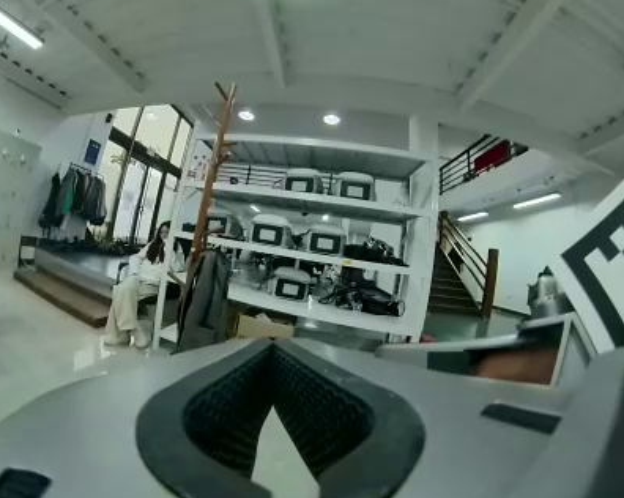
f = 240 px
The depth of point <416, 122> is 2.1 m.
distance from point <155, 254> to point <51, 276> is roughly 1.7 m
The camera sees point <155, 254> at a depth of 1.9 m.
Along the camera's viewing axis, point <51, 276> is 1.8 m out.
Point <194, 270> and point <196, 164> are 1.3 m apart.
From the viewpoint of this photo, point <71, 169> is 2.5 m away.
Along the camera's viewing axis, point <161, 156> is 5.3 m out.
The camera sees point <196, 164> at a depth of 1.7 m.
